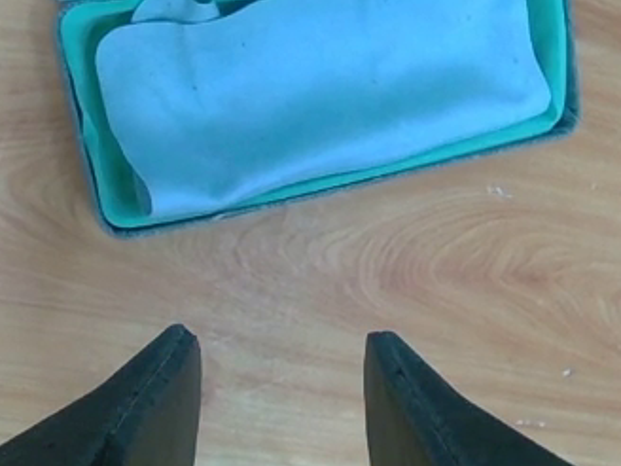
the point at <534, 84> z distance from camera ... 0.266 m
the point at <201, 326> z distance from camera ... 0.257 m
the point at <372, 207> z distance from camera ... 0.272 m
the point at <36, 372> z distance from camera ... 0.242 m
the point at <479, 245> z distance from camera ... 0.288 m
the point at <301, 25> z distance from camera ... 0.238 m
